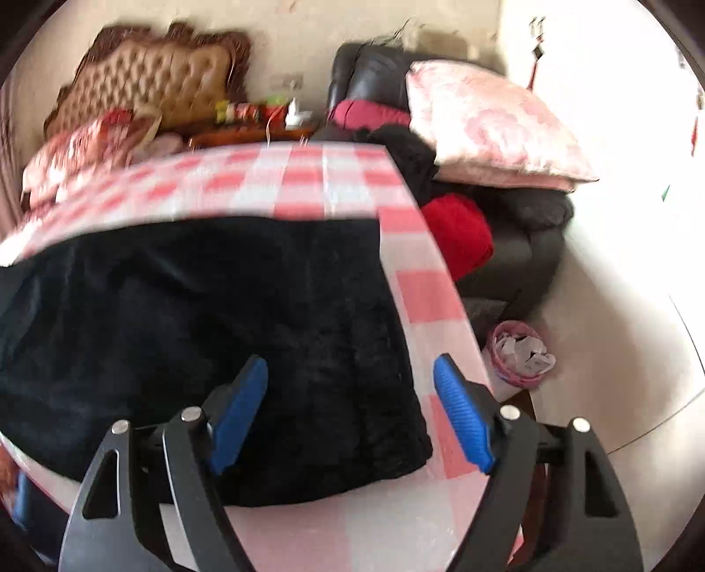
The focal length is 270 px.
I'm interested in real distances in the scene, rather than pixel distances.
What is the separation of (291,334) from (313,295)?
0.112ft

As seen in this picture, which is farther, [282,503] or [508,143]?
[508,143]

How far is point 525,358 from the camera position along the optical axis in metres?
0.671

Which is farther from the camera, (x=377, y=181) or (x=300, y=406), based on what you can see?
(x=377, y=181)

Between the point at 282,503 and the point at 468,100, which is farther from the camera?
the point at 468,100

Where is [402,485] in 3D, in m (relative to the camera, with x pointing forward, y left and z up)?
(0.113, -0.027, -0.103)

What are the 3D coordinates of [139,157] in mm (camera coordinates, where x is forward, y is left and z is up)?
(937, 1077, 673)

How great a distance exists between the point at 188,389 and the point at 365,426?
10.1 centimetres

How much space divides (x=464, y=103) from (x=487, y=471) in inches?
31.48

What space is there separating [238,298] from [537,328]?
0.995m

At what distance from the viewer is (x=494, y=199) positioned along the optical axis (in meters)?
0.736

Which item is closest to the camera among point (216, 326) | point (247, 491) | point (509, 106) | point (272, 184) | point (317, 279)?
point (247, 491)

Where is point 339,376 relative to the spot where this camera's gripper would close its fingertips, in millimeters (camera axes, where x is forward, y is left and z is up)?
(17, 8, -12)

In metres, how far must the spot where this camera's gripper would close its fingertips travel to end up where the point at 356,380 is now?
0.020

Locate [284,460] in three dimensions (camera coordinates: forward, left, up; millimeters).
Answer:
(111, 32, -84)

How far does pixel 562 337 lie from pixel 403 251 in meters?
0.798

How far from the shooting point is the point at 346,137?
0.790 m

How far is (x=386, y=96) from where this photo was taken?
2.831ft

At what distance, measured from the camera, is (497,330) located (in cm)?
77.9

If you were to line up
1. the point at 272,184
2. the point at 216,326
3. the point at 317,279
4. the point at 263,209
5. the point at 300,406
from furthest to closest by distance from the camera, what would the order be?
the point at 272,184 → the point at 263,209 → the point at 317,279 → the point at 216,326 → the point at 300,406

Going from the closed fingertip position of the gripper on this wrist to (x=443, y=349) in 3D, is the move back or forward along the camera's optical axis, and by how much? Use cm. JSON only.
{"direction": "forward", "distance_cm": 4.6}

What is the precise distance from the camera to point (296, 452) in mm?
115

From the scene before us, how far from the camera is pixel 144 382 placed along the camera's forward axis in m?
0.122

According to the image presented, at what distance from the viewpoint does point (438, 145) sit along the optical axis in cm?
60.8

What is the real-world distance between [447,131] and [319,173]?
1.455 ft

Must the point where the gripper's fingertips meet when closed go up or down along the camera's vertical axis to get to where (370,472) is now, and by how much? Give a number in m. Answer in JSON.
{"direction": "down", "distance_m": 0.054}

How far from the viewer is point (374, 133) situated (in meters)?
0.708
